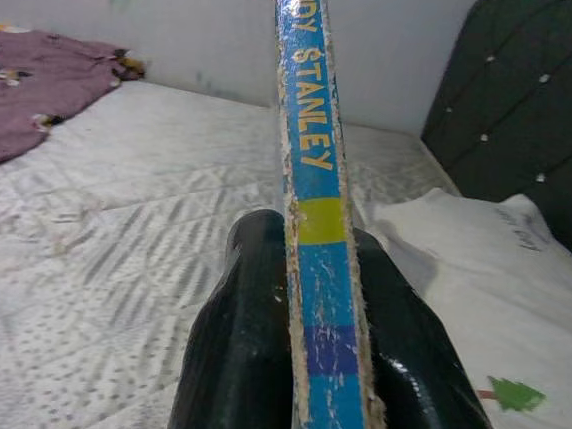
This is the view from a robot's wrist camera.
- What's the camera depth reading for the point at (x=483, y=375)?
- roughly 17.9 inches
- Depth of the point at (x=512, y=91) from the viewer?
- roughly 39.0 inches
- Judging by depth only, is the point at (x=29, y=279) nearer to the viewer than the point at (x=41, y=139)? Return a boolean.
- true
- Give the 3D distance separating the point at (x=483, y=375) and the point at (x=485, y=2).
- roughly 46.5 inches
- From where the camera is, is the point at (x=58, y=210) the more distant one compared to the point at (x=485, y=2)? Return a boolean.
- false
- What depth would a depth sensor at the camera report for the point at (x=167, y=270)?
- roughly 25.7 inches
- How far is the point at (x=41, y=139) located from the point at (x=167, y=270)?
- roughly 21.2 inches
